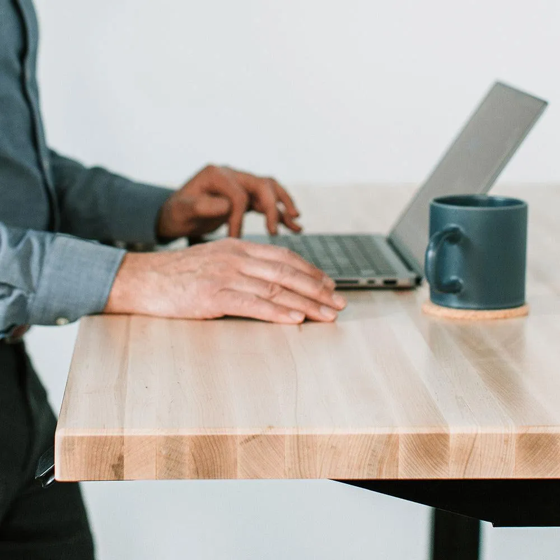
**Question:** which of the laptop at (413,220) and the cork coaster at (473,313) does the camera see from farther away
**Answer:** the laptop

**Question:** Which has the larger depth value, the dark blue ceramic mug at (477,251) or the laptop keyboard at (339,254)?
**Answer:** the laptop keyboard

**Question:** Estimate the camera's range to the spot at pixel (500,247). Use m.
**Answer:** about 1.21 m

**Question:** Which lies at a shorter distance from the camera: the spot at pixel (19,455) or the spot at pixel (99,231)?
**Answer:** the spot at pixel (19,455)

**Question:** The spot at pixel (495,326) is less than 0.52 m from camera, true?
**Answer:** nope

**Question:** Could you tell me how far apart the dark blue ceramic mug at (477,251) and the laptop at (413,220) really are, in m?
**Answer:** about 0.27 m

